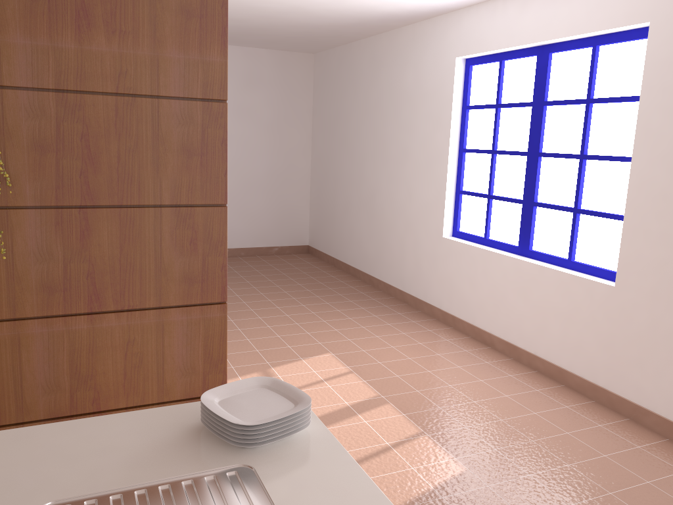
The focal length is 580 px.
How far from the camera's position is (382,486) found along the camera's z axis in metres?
2.54

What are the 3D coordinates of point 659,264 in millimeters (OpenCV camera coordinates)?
(1702, 61, 3071)

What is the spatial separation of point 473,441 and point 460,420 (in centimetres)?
22

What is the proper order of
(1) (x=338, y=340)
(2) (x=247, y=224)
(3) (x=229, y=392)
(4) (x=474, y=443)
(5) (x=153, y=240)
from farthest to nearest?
(2) (x=247, y=224)
(1) (x=338, y=340)
(4) (x=474, y=443)
(5) (x=153, y=240)
(3) (x=229, y=392)

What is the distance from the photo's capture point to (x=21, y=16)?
1912mm

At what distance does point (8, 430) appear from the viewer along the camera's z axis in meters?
1.32

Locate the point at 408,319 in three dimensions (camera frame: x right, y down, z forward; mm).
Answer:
(609, 570, 4930)

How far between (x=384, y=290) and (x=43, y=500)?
4.82 metres

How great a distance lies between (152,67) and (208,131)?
30 centimetres

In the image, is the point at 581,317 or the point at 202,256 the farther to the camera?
the point at 581,317

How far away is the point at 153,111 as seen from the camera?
213 cm

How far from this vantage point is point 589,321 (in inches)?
138

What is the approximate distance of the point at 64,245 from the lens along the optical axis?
210 centimetres

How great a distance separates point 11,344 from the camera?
2085 mm

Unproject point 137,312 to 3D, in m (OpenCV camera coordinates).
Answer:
(-0.77, 0.23, 2.25)

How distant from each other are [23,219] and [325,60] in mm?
5400

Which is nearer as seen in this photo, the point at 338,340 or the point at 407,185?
the point at 338,340

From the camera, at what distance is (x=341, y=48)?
648 centimetres

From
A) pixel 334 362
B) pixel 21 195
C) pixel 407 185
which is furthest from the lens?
pixel 407 185

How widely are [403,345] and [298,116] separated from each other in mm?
3925

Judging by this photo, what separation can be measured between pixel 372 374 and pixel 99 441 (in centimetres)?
260

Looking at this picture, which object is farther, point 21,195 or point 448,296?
point 448,296

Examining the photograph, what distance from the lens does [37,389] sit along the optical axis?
7.05 feet
